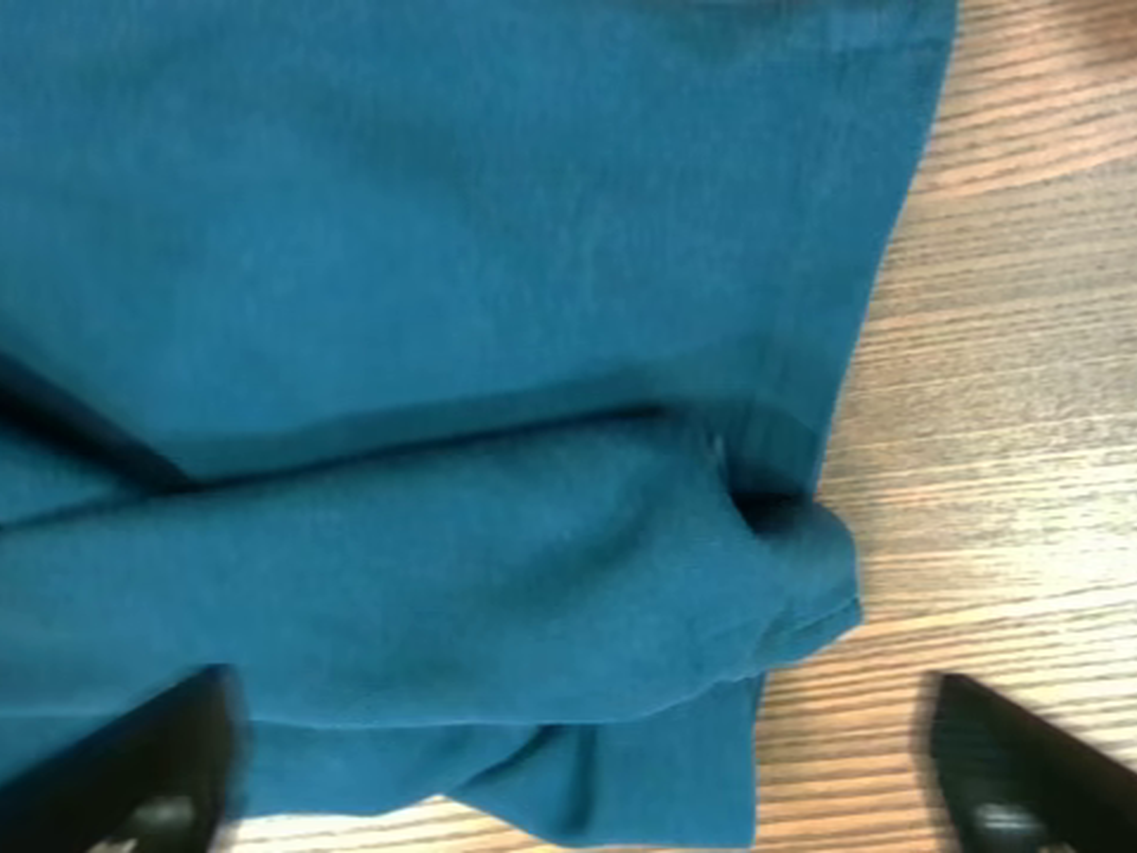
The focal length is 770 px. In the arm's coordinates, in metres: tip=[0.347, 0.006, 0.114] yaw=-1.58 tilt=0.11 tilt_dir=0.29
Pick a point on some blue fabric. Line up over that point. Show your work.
Blue fabric: at (358, 287)
Going straight down, the gripper lands at: (612, 427)
Gap right in the image ≈ -0.068 m
Gap up in the image ≈ 0.032 m
Image right, in the arm's axes = (cos(yaw), sin(yaw)) = (cos(-1.58), sin(-1.58)) = (-0.009, -1.000)
Image up, in the arm's axes = (-sin(yaw), cos(yaw)) = (1.000, -0.009)
Move = gap right · image right + gap up · image up = -0.068 · (-0.009, -1.000) + 0.032 · (1.000, -0.009) = (0.033, 0.068) m
Target = tip + move = (0.347, 0.006) + (0.033, 0.068) = (0.380, 0.074) m
Length of the move = √(0.033² + 0.068²) = 0.076 m
Lined up already (within 0.02 m)? 0.076 ≥ 0.02, so no
